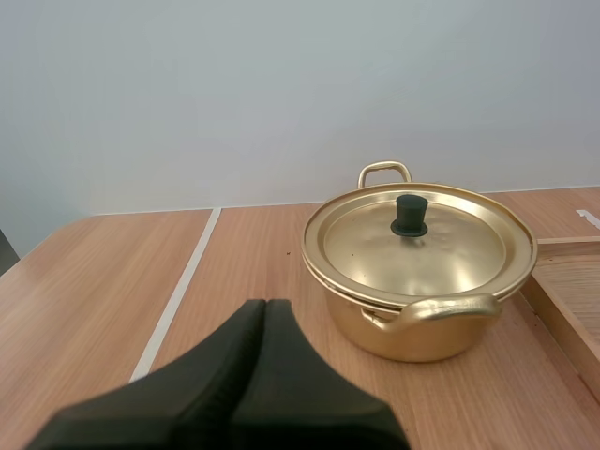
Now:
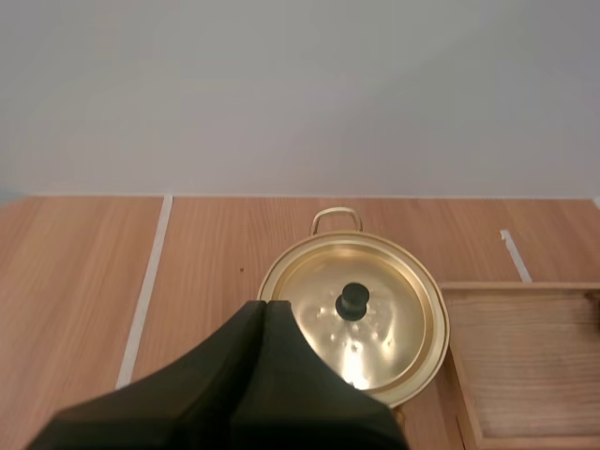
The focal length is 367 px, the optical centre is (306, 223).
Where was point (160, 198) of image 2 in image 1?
[210, 210]
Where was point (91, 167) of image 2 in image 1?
[149, 178]
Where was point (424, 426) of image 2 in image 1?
[533, 387]
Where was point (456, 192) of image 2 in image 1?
[513, 183]
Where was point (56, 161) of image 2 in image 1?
[120, 174]
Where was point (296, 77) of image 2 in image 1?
[333, 59]
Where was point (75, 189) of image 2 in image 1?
[133, 206]
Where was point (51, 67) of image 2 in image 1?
[128, 73]
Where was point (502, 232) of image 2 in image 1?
[579, 211]
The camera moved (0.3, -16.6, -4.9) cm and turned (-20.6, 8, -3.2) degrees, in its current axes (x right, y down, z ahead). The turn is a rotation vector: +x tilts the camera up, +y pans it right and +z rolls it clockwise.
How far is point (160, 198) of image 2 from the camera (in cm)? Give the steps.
Same point in image 1: (210, 210)
Lens distortion: small
Corrected for the turn = (210, 210) rotated by (20.6, -8, 3.2) degrees = (146, 57)
Shift in y = 57 - 198 = -141 px
Pixels from centre = 57 - 223 = -166 px
Depth = (focal length × move down - pixels from centre × move ahead) / shift = (367 × (-16.6) - (-166) × (-4.9)) / (-141) = (-6092.2 - 813.4) / (-141) = -6905.6 / (-141) = 49.0 cm
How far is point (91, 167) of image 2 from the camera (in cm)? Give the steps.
Same point in image 1: (149, 178)
Lens distortion: small
Corrected for the turn = (149, 178) rotated by (20.6, -8, 3.2) degrees = (65, 8)
Shift in y = 8 - 167 = -159 px
Pixels from centre = 8 - 223 = -215 px
Depth = (focal length × move down - pixels from centre × move ahead) / shift = (367 × (-16.6) - (-215) × (-4.9)) / (-159) = (-6092.2 - 1053.5) / (-159) = -7145.7 / (-159) = 44.9 cm
